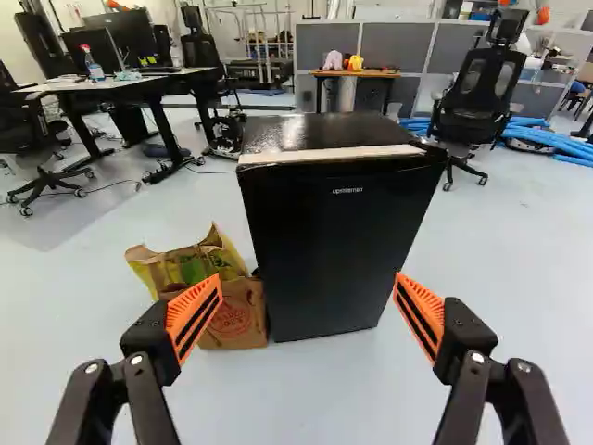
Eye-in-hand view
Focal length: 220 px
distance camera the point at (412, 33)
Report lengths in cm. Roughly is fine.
239 centimetres
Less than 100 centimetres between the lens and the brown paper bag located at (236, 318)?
yes
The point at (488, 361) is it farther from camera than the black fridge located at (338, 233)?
no
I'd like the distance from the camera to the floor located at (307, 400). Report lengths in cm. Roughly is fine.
79 centimetres
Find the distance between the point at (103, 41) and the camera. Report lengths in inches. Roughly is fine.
60 inches
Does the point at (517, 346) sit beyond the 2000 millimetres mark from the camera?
no
